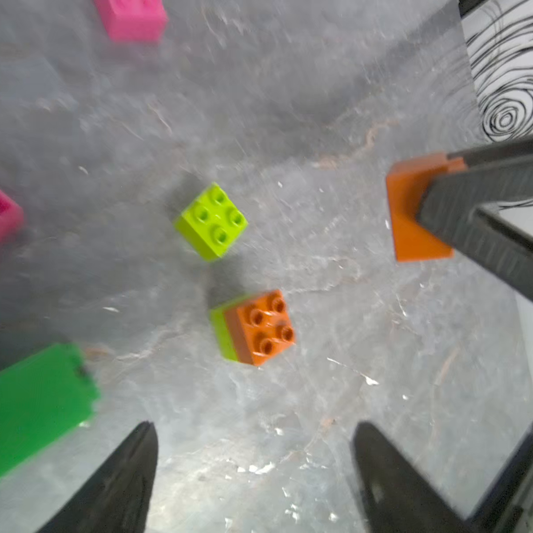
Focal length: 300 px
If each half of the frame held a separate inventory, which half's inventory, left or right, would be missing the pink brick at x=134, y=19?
Right
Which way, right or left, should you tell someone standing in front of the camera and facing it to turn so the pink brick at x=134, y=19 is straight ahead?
Right
